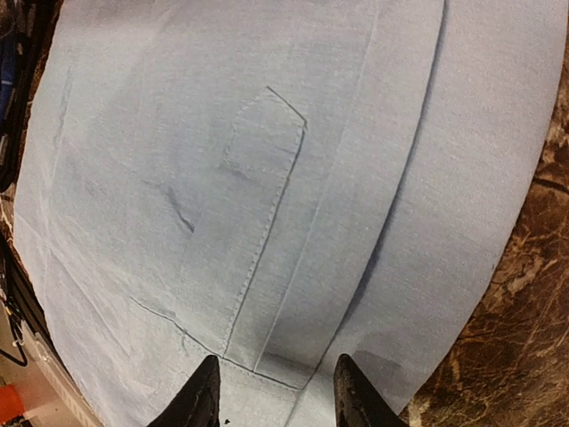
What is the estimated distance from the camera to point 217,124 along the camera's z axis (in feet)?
0.390

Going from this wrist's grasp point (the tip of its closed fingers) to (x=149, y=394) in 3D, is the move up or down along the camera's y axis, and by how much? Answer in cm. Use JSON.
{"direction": "down", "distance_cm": 6.2}

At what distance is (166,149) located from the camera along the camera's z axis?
13.2cm

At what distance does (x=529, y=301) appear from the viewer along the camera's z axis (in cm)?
7.5

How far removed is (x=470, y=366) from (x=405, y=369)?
25 mm

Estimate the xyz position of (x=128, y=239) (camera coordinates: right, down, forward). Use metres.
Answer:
(-0.079, 0.014, 0.149)

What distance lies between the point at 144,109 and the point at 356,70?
10.5 cm

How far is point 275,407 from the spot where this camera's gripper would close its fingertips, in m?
0.037

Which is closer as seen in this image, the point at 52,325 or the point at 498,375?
the point at 498,375

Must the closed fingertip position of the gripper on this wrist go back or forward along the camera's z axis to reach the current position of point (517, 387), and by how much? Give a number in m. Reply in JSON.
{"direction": "back", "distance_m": 0.018}

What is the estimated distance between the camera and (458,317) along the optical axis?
0.278 feet

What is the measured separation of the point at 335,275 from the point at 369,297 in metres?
0.014

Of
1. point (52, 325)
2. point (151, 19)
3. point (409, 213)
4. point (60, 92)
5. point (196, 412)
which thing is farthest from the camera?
point (52, 325)

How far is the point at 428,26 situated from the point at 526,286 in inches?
3.64

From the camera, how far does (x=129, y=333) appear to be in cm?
15.8

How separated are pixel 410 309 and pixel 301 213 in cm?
5.0

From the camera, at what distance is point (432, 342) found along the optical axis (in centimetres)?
8.9

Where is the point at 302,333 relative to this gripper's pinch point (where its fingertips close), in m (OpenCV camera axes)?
(0.009, -0.008, 0.013)

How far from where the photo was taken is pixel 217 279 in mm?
122

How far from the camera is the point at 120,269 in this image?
0.509 feet

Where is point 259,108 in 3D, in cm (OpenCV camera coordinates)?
(-0.6, -4.0, 11.0)

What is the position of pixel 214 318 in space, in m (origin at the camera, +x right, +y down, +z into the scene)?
(-0.026, 0.045, 0.124)

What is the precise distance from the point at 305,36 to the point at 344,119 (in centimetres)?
3.6

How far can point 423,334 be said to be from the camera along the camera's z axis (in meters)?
0.090

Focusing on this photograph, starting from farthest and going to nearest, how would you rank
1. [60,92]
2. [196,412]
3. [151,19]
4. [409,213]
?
[60,92] → [151,19] → [409,213] → [196,412]

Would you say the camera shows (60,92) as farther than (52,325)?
No
